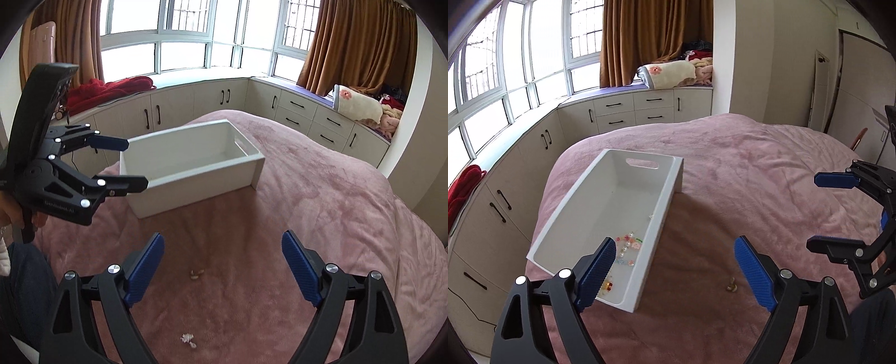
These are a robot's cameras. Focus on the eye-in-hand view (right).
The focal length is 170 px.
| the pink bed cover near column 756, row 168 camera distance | 45.3 centimeters |
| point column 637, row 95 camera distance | 127.8 centimeters |
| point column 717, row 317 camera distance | 21.9 centimeters |
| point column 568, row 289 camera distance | 6.1 centimeters |
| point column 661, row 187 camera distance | 40.6 centimeters |
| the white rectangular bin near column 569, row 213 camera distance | 26.1 centimeters |
